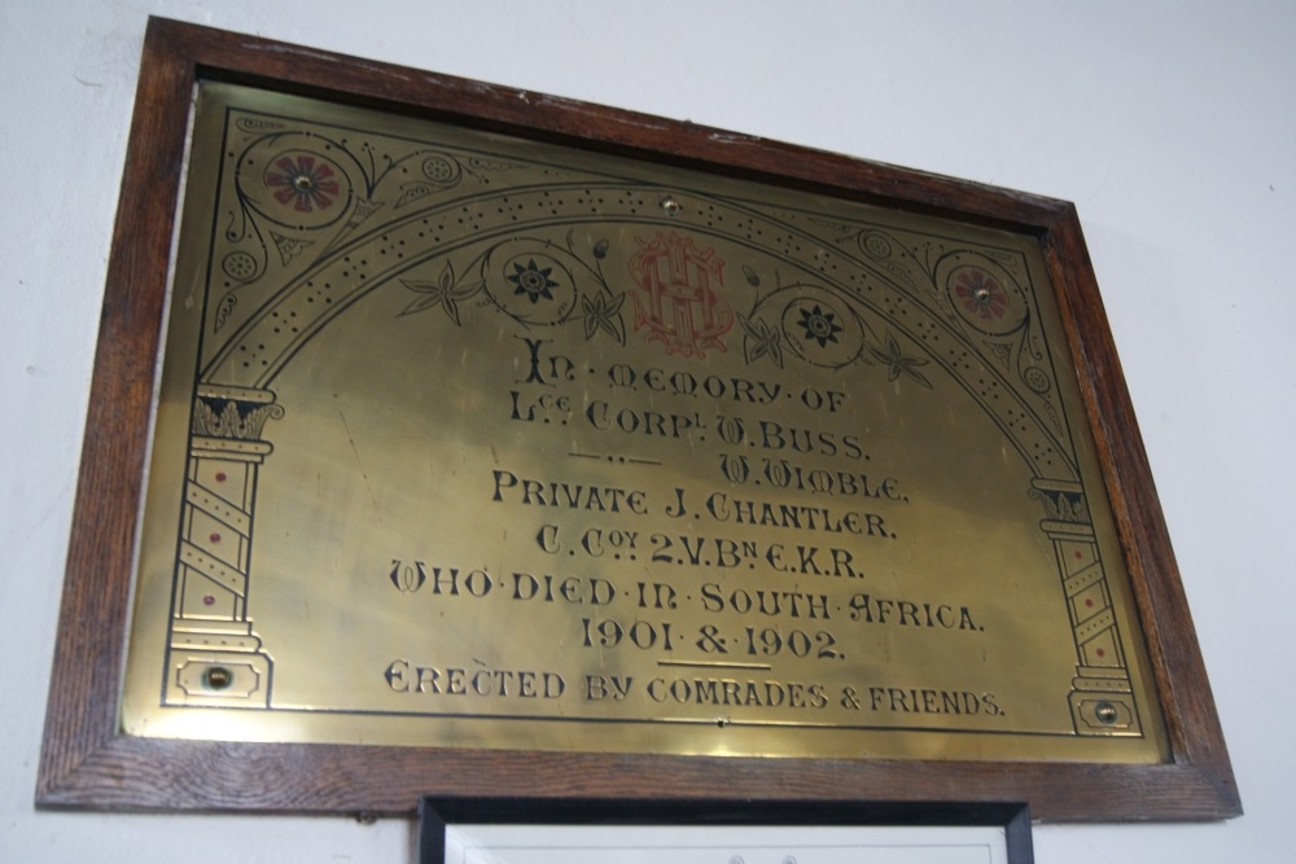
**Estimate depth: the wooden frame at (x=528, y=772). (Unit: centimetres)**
128.6 cm

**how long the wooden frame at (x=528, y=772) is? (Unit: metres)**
0.800 m

